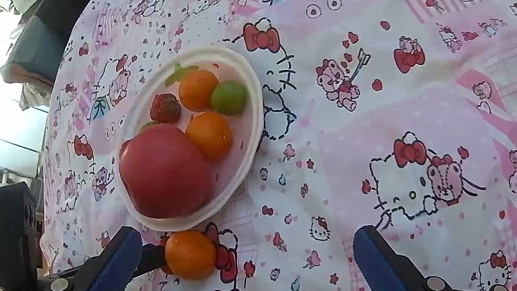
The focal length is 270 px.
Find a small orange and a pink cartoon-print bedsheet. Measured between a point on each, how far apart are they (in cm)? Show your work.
Small orange: pixel (208, 130), depth ~ 22.5 cm
Pink cartoon-print bedsheet: pixel (414, 19), depth ~ 16.2 cm
Gap across the image ~ 18.9 cm
Depth gap = 22.5 - 16.2 = 6.3 cm
Total distance = sqrt(gap across the image**2 + depth gap**2) = sqrt(18.9**2 + 6.3**2) = 19.9 cm
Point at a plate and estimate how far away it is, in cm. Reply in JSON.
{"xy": [227, 64], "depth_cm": 26.0}
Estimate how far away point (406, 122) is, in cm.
15.8
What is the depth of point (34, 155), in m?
2.007
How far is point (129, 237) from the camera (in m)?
0.097
